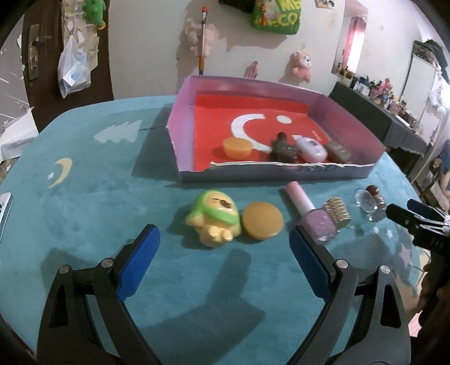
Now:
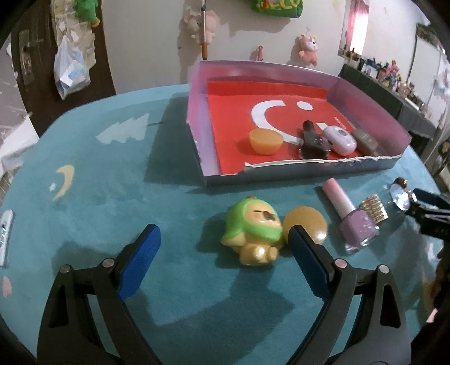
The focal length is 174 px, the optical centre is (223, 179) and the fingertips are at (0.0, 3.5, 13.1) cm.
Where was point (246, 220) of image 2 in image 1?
[205, 205]
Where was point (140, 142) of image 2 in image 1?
[132, 143]
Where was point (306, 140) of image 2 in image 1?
[277, 149]
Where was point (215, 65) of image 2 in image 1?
[205, 80]
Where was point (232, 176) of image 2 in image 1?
[201, 173]
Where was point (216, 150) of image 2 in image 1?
[194, 153]
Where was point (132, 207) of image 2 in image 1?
[119, 196]
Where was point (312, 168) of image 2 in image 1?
[273, 170]
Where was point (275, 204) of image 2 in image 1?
[239, 200]
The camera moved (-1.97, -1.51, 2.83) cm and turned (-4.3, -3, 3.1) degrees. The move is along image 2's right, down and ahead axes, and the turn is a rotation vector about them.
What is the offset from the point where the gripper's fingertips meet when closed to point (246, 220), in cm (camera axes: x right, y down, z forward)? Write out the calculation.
In image 1: (205, 205)
Lens distortion: small
Without the rotation = (205, 205) rotated by (4.3, 3, -3.1) degrees = (215, 192)
Disparity in x = 215 - 246 = -31 px
Pixels from centre = 215 - 223 = -8 px
Depth = (focal length * move right - pixels from centre * move ahead) / disparity = (174 * (-1.97) - (-8) * 2.83) / (-31) = (-342.78 - (-22.64)) / (-31) = -320.14 / (-31) = 10.3 cm
Right of the camera = (x - centre x) * depth / focal length = (246 - 223) * 10.3 / 174 = 1.4 cm
Down from the camera = (y - centre y) * depth / focal length = (220 - 179) * 10.3 / 174 = 2.4 cm
Offset = (right, down, depth) - fingertips = (1.4, 2.4, 10.3) - (0.0, 3.5, 13.1) = (1.4, -1.1, -2.8) cm
Between the fingers? maybe
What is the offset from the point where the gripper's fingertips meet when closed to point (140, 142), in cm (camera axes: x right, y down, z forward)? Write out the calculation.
In image 1: (132, 143)
Lens distortion: too large to triangulate
Depth by eye: about 20.6 cm
Right of the camera: about -10.8 cm
Down from the camera: about -4.9 cm
Offset = (right, down, depth) - fingertips = (-10.8, -4.9, 20.6) - (0.0, 3.5, 13.1) = (-10.8, -8.4, 7.5) cm
Between the fingers? no
